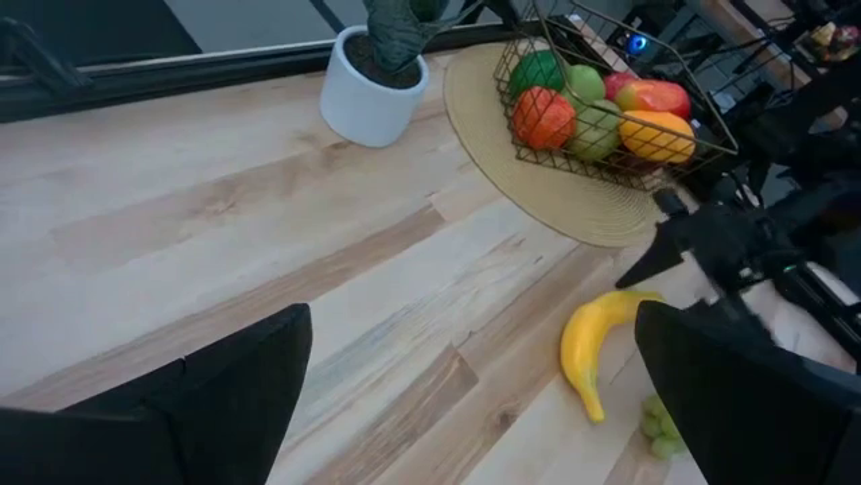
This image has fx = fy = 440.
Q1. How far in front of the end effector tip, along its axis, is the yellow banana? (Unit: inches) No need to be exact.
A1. 11

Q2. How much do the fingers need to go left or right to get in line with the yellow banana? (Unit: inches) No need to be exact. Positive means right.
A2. +6

